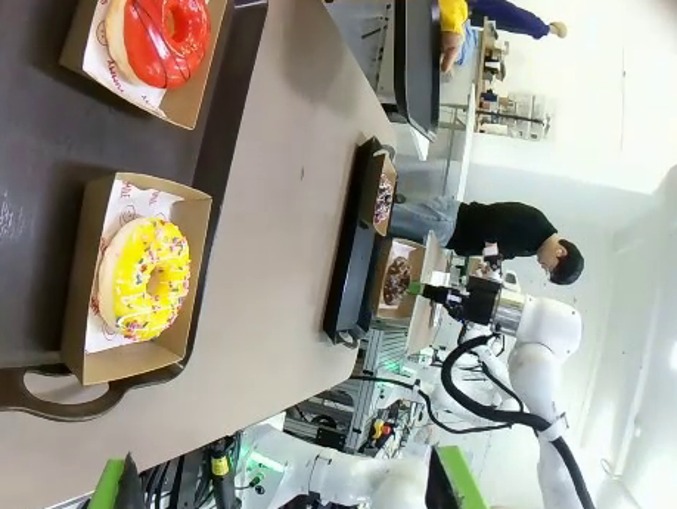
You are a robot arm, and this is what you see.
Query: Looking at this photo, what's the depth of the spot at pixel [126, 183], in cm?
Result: That's 36.3 cm.
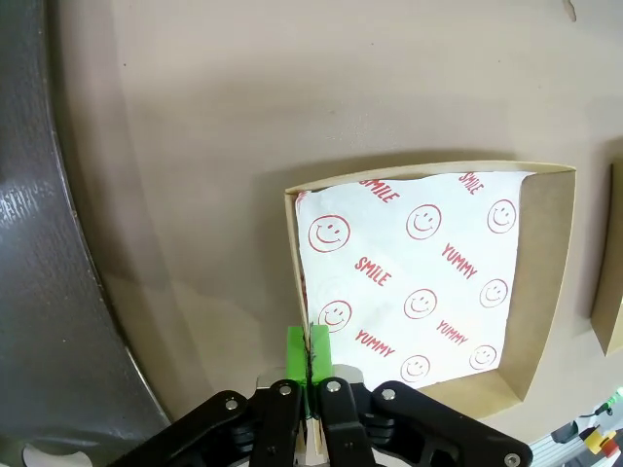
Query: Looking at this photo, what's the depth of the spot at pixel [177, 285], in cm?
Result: That's 15.6 cm.
